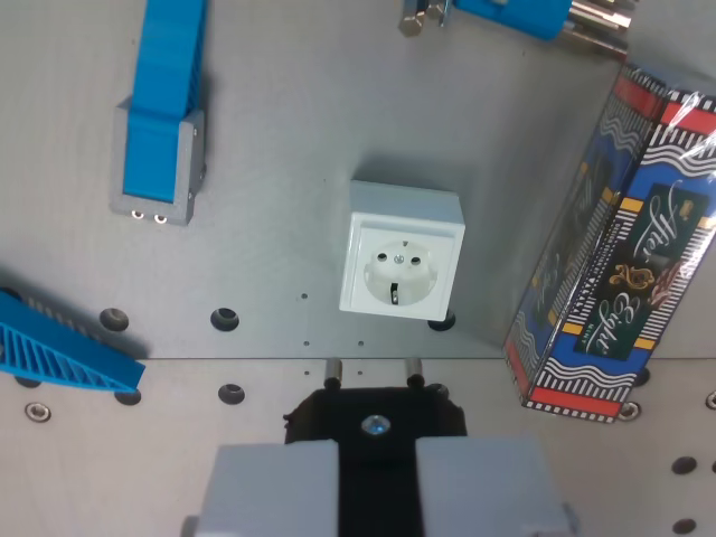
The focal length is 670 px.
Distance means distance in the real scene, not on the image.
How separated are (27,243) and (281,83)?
184mm

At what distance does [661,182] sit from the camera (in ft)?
1.095

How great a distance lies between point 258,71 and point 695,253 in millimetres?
249

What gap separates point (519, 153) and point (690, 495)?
1.010ft

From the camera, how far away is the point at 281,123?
37.5 centimetres

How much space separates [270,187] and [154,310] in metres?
0.114

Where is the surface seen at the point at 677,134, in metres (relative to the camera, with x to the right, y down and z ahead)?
(0.150, -0.067, 0.323)

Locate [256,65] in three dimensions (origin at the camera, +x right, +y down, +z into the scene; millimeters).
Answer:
(-57, -111, 360)

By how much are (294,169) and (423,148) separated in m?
0.075

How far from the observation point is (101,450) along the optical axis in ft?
1.583

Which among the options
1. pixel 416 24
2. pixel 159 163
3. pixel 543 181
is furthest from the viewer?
pixel 543 181

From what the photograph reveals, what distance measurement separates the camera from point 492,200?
398 millimetres

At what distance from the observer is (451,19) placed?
351mm

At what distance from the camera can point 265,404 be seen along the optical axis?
18.32 inches

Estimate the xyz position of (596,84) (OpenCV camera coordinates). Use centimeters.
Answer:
(12.7, -10.3, 36.8)

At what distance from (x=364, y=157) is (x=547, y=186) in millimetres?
109

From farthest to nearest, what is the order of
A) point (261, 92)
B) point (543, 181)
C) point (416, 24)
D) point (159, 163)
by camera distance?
1. point (543, 181)
2. point (261, 92)
3. point (159, 163)
4. point (416, 24)

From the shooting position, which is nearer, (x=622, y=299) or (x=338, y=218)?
(x=622, y=299)

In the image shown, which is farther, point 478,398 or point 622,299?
point 478,398

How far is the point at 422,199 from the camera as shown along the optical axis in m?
0.378

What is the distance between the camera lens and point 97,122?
374 millimetres

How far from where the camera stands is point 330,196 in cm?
39.6

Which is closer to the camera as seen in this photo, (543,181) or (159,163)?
(159,163)
